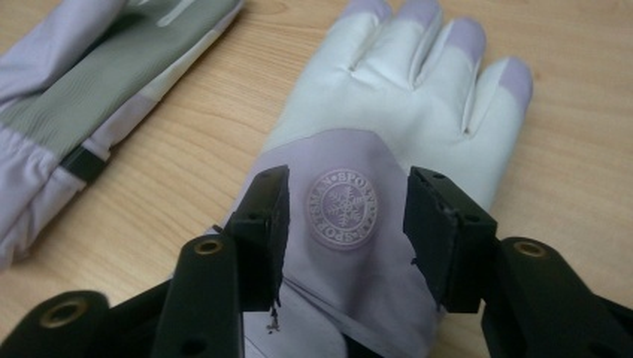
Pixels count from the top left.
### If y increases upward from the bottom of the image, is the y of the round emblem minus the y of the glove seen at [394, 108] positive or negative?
negative

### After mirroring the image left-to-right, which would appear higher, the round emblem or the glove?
the glove

